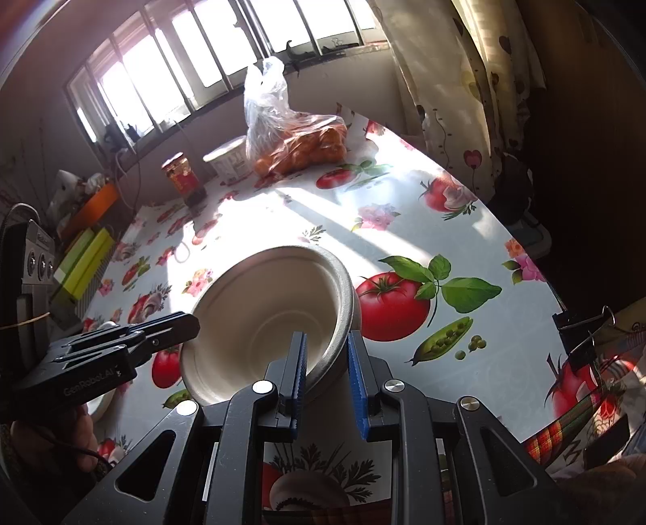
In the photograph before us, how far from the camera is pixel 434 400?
0.07 metres

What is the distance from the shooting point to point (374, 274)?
8.81 inches

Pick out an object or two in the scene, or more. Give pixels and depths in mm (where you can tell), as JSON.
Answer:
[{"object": "cream paper bowl", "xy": [263, 318], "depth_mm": 195}, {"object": "binder clip", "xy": [582, 335]}]

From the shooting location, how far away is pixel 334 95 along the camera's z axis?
1.909 ft

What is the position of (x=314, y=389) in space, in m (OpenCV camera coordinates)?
(-0.004, 0.056, 0.112)

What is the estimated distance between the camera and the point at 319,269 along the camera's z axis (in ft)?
0.56

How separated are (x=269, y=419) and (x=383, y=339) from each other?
0.13 metres

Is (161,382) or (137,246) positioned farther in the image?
(137,246)

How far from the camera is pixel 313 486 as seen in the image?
4.66 inches

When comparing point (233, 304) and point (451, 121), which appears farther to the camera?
point (451, 121)

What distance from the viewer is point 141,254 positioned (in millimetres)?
491

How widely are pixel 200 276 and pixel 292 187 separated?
0.21 meters

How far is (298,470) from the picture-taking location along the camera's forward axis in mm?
130

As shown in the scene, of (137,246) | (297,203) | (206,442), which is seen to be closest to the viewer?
(206,442)

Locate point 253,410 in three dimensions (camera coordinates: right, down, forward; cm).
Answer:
(-2.1, 4.2, 6.6)

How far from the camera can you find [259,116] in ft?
1.34

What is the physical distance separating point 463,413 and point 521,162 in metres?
0.75

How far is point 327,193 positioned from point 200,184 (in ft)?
1.27
